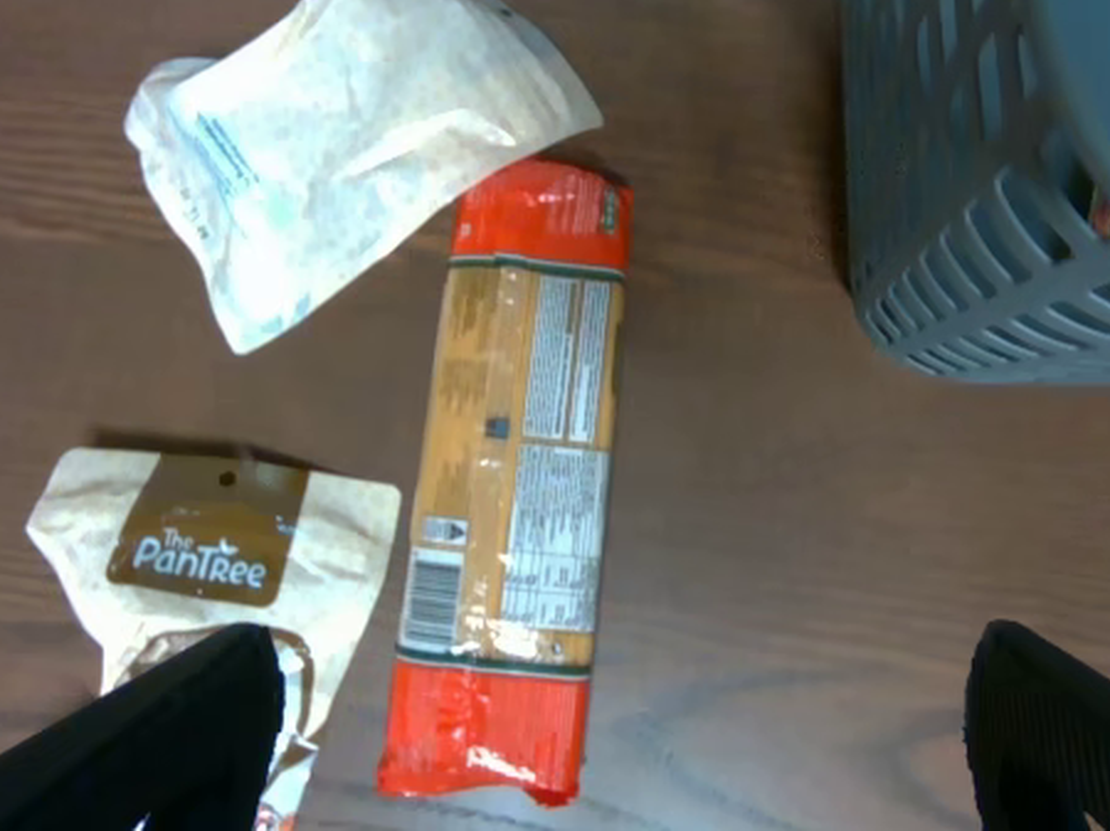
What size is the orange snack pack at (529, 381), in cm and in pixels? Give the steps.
Actual size ≈ 27.8 cm
Edges: (477, 785), (558, 163)
Apparent size = √((558 - 477)² + (785 - 163)²) = 627 px
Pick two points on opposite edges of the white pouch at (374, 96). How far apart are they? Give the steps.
Actual size ≈ 19.6 cm
Edges: (174, 228), (506, 11)
Apparent size = √((506 - 174)² + (228 - 11)²) = 397 px
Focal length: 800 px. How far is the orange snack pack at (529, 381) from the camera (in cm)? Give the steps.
Depth = focal length · actual size / apparent size = 800 · 27.8 / 627 = 35.5 cm
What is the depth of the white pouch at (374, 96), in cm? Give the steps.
Depth = focal length · actual size / apparent size = 800 · 19.6 / 397 = 39.5 cm
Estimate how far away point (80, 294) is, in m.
0.40
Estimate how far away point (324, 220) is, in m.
0.38
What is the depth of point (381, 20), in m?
0.37
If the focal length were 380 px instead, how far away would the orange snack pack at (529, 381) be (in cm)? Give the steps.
Depth = focal length · actual size / apparent size = 380 · 27.8 / 627 = 16.8 cm
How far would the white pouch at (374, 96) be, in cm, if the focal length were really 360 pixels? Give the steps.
Depth = focal length · actual size / apparent size = 360 · 19.6 / 397 = 17.8 cm
